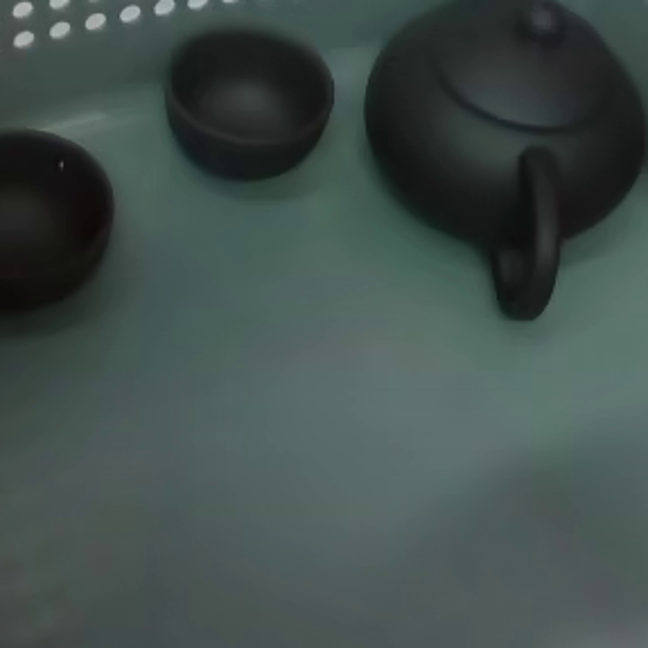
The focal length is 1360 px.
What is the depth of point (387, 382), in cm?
37.7
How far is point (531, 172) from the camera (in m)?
0.382
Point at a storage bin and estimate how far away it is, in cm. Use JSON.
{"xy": [269, 484], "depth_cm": 35.1}
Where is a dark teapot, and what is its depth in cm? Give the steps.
Position in the image: (506, 114)
Edges: (414, 22), (597, 222)
Span in pixels = sqrt((597 - 414)^2 + (222 - 22)^2) = 271 px
Physical span ≈ 8.3 cm
Distance = focal length * physical span / span in pixels = 1360 * 8.3 / 271 = 41.7 cm
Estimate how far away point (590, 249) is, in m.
0.422
